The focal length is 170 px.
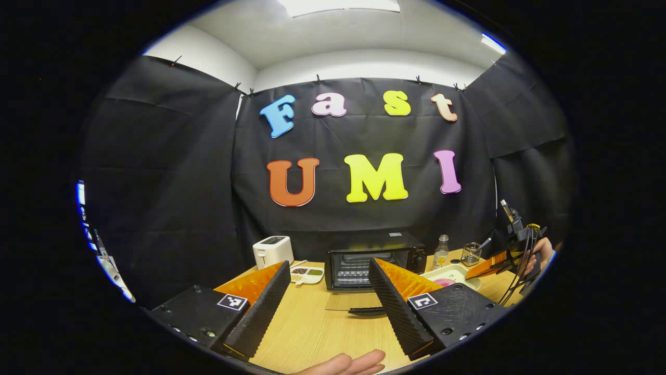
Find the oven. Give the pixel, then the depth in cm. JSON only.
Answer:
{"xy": [351, 265], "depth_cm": 62.9}

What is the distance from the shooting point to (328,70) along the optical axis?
113.3 centimetres

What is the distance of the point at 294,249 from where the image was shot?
84.9cm

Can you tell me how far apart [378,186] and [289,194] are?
0.479 metres

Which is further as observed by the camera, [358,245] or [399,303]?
[358,245]

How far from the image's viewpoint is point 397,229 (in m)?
0.798

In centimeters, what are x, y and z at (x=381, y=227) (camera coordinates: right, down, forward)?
(26.5, 21.8, 81.2)

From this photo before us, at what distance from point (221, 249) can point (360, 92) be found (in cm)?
141.4

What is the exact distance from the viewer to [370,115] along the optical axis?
0.919 m

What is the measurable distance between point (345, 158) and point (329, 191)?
0.225 meters

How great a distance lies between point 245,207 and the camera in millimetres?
894

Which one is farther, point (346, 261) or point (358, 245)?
point (346, 261)

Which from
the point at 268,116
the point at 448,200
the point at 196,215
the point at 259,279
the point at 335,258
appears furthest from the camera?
the point at 268,116

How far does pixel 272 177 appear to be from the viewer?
2.985ft

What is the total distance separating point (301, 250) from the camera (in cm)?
84.5

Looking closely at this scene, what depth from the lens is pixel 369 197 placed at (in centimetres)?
85.4

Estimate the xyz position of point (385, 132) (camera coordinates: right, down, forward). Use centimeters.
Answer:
(32.6, -39.1, 89.6)

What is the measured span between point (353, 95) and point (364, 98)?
81 millimetres
